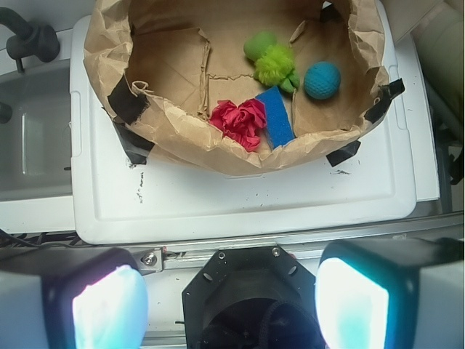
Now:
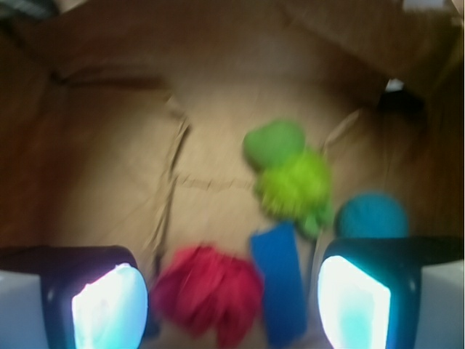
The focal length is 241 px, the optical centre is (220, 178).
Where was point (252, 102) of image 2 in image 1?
[245, 28]
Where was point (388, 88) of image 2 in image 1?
[323, 7]
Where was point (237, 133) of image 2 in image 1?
[239, 47]
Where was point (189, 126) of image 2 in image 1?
[211, 48]
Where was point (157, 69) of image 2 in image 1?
[188, 17]
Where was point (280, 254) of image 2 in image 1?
[272, 102]
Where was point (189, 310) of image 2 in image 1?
[229, 121]
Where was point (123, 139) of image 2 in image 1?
[175, 60]
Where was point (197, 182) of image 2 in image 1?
[221, 77]
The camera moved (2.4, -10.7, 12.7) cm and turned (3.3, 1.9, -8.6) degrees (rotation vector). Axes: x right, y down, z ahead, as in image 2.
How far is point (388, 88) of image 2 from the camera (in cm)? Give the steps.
Same point in image 1: (323, 7)
Lens distortion: too large to triangulate
Depth ≈ 16.3 cm
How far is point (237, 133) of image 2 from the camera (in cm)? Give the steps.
Same point in image 1: (239, 47)
Lens distortion: small
With the camera's turn undone = (239, 47) rotated by (-3.3, -1.9, 8.6) degrees = (248, 68)
Parallax in y = 68 - 133 = -65 px
Pixels from centre = 68 - 178 = -110 px
Depth = (focal length × move down - pixels from centre × move ahead) / parallax = (241 × (-10.7) - (-110) × 12.7) / (-65) = (-2578.7 - (-1397)) / (-65) = -1181.7 / (-65) = 18.2 cm
